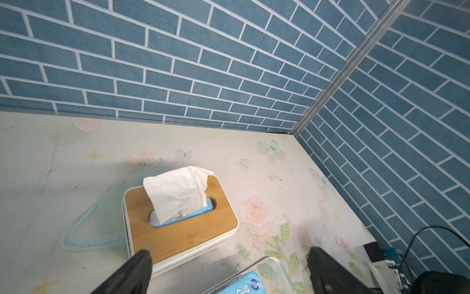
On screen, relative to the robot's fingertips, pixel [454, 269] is lower.
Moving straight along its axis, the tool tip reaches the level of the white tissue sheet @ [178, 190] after 4.7 inches.
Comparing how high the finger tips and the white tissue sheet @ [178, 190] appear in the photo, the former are lower.
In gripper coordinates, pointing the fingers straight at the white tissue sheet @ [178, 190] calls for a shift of 2.8 inches left and 2.0 inches down.
